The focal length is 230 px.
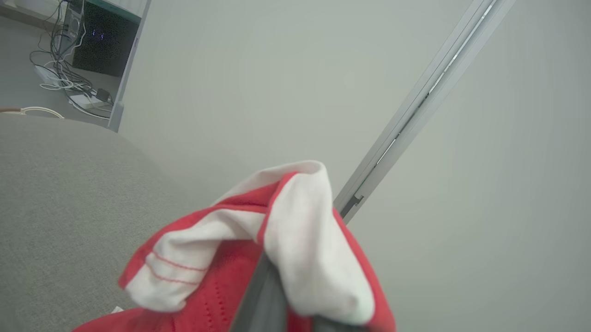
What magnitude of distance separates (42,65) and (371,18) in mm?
1979

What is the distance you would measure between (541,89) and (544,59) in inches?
2.37

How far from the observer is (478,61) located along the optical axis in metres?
0.479

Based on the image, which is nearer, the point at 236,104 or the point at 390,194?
the point at 390,194

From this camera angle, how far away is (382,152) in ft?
1.902

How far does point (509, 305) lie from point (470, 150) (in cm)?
36.1

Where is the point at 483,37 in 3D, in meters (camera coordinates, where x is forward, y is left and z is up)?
(0.468, -0.400, 0.314)

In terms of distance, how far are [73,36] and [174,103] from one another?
1.206 meters

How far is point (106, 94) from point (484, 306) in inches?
76.84

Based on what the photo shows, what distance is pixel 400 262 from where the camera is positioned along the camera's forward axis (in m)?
0.585

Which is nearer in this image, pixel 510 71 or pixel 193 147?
pixel 510 71

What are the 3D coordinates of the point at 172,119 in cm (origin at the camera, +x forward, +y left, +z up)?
(84.5, 45.8, 24.3)

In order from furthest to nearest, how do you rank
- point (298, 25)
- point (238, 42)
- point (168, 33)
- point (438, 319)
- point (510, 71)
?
1. point (168, 33)
2. point (238, 42)
3. point (298, 25)
4. point (438, 319)
5. point (510, 71)

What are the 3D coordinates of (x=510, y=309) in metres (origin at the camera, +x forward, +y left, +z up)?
(0.492, -0.485, -0.283)

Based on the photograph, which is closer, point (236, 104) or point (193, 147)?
point (236, 104)

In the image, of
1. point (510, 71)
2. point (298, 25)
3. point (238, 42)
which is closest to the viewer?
point (510, 71)

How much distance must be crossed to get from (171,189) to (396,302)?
61.0cm

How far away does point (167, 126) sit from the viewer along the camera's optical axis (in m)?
0.859

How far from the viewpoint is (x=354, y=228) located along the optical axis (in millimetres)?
626

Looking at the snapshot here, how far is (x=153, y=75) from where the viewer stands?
85.9 centimetres

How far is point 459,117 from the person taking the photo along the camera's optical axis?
0.505 m

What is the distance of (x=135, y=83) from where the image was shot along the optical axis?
2.958 ft

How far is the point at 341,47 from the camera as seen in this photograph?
0.584 m
